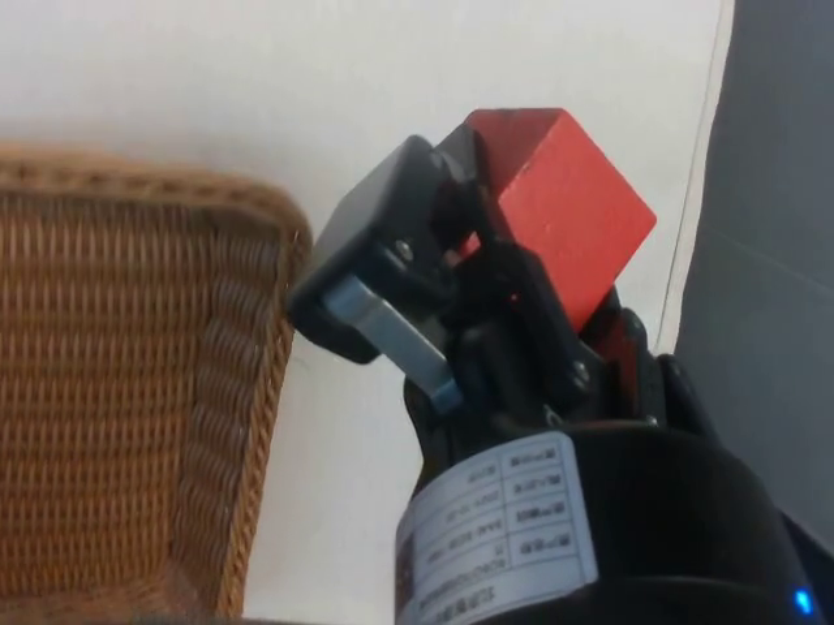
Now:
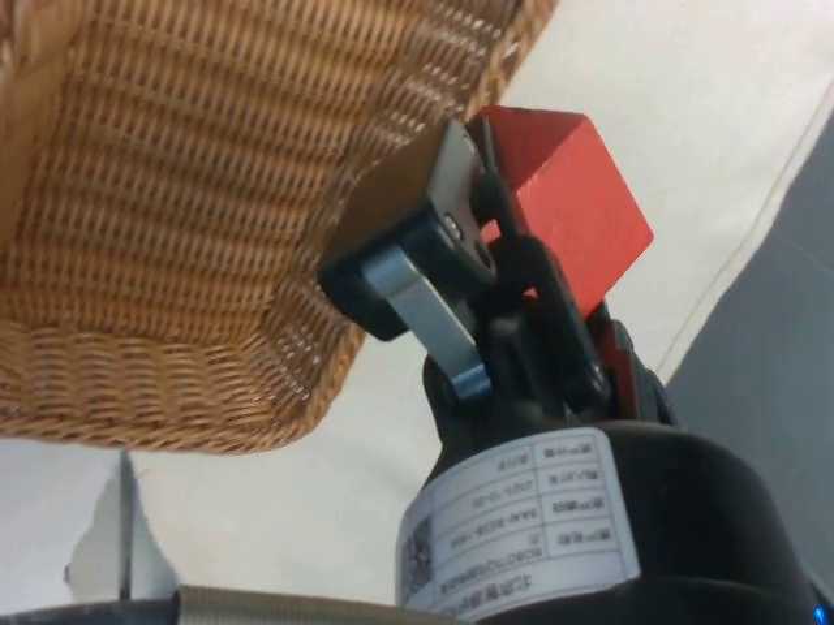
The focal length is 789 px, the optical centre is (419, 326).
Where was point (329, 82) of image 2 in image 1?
[154, 350]
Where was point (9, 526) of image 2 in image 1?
out of view
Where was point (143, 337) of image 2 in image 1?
[63, 590]
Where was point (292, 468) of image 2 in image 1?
out of view
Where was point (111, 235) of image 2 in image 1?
[1, 519]
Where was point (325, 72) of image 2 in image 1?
[147, 343]
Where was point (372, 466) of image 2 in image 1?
out of view
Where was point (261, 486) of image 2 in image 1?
out of view
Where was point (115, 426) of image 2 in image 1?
out of view
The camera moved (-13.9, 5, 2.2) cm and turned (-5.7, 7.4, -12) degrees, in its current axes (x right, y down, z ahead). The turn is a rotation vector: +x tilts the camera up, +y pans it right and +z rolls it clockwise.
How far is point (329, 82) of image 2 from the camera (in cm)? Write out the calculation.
In image 1: (154, 350)
Lens distortion: small
Corrected for the turn = (154, 350) rotated by (5.7, -7.4, 12) degrees = (43, 201)
Parallax in x = 43 − 329 = -286 px
Pixels from centre = 43 − 419 = -376 px
Depth = (focal length × move right − pixels from centre × move ahead) / parallax = (789 × (-13.9) − (-376) × 2.2) / (-286) = (-10967.1 − (-827.2)) / (-286) = -10139.9 / (-286) = 35.5 cm
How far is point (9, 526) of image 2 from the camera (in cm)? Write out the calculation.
In image 1: out of view, so can't triangulate
Depth ≈ 46.8 cm
